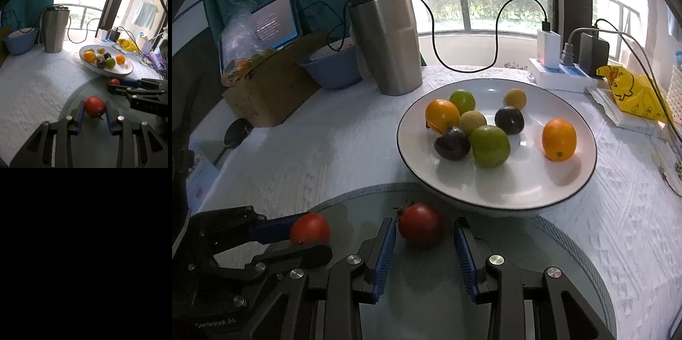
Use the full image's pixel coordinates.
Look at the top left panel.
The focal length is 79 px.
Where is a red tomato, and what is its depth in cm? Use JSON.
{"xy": [94, 106], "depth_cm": 10.4}
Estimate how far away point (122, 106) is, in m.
0.16
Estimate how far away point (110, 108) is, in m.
0.10
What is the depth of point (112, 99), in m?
0.17
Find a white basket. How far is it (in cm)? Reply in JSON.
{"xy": [144, 44], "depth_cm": 38.7}
